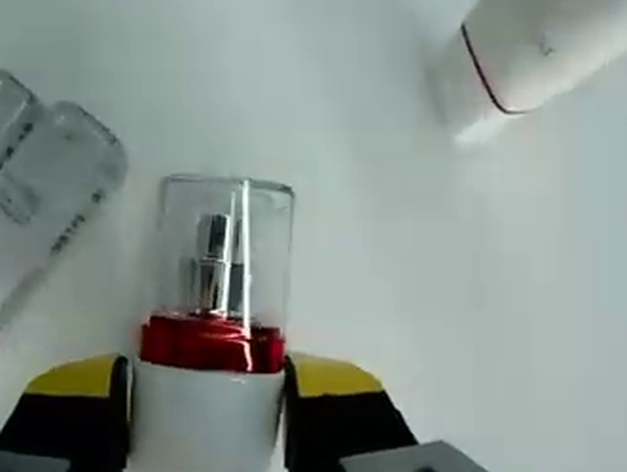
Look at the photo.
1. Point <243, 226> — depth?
4.0 inches
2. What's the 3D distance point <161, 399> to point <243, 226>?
1.9 inches
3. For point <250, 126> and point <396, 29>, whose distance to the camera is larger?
point <396, 29>
